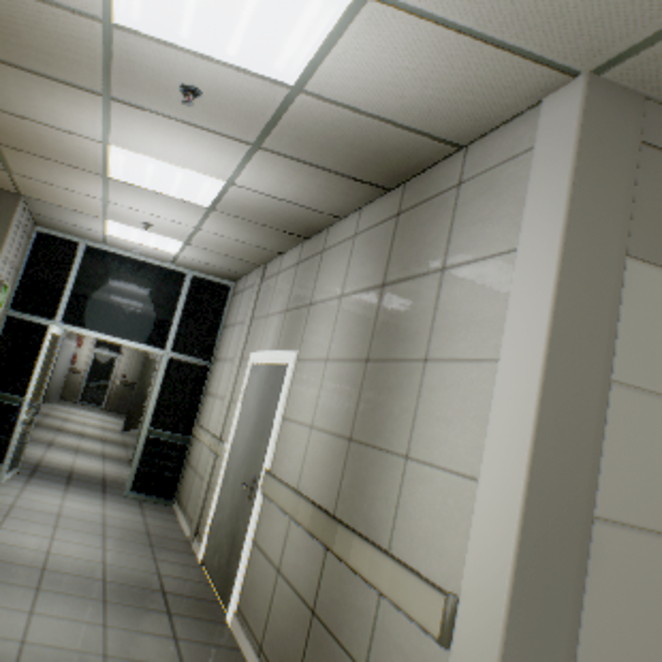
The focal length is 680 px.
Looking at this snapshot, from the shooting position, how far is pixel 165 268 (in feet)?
32.9

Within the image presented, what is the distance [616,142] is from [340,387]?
2.49 m

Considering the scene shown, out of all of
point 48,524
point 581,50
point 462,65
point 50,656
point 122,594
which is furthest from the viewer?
point 48,524

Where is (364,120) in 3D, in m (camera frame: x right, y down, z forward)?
(0.18, -1.17, 3.64)

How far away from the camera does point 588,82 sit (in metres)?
2.75

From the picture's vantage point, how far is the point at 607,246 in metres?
2.73

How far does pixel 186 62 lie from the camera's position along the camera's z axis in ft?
11.1

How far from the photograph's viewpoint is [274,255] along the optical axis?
767 cm

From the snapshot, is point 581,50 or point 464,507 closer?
point 581,50

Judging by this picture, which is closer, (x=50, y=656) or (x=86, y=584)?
(x=50, y=656)

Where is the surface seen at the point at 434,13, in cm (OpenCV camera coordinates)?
(40, -124, 254)

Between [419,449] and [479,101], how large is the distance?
5.53 ft

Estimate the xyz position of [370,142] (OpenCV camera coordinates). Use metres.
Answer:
(0.23, -1.12, 3.91)

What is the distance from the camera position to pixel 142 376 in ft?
62.8

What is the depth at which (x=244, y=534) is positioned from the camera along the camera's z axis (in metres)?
5.98

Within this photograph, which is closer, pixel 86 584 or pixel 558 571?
pixel 558 571

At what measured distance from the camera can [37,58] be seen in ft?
12.2

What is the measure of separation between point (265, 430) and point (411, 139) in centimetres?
328

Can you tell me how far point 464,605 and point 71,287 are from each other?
8176 millimetres

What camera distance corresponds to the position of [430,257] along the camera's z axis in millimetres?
3839

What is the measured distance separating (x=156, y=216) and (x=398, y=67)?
4.66 metres

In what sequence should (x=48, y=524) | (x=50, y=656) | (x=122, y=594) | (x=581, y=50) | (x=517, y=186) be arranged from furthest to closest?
(x=48, y=524), (x=122, y=594), (x=50, y=656), (x=517, y=186), (x=581, y=50)

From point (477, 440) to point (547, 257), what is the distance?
0.81m
